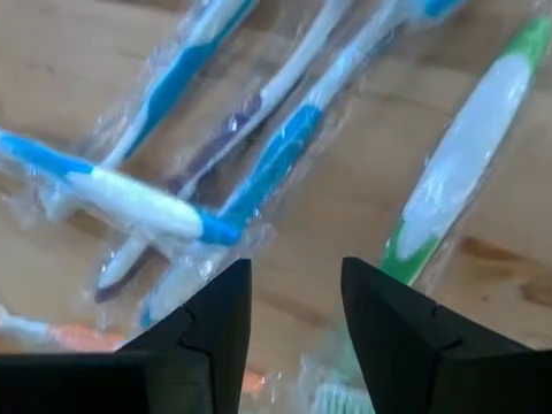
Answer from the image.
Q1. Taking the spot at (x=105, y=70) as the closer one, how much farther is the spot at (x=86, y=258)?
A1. 26 mm.

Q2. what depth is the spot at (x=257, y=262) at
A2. It's about 139 mm away.

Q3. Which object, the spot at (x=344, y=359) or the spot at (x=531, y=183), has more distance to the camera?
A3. My answer is the spot at (x=344, y=359).

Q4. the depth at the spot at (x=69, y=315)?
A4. Estimated at 185 mm.

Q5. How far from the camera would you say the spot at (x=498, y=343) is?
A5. 60 mm from the camera.

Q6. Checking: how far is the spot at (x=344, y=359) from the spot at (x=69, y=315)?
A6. Best guess: 139 mm.

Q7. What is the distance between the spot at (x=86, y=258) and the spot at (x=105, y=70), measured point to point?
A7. roughly 85 mm

